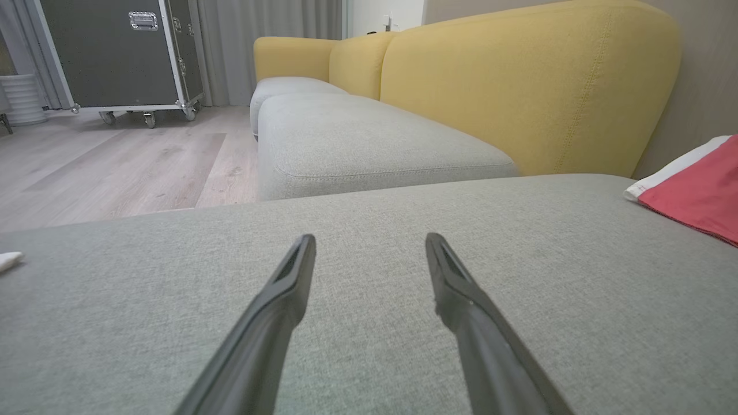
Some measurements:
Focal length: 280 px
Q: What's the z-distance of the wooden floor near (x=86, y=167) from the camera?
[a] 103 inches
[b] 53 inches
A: [b] 53 inches
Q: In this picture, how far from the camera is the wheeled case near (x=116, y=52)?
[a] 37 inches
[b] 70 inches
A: [b] 70 inches
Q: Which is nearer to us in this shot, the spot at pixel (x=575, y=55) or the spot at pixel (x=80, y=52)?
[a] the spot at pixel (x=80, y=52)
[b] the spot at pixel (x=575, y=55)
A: [b] the spot at pixel (x=575, y=55)
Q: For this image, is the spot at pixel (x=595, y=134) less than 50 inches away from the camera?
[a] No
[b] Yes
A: [b] Yes
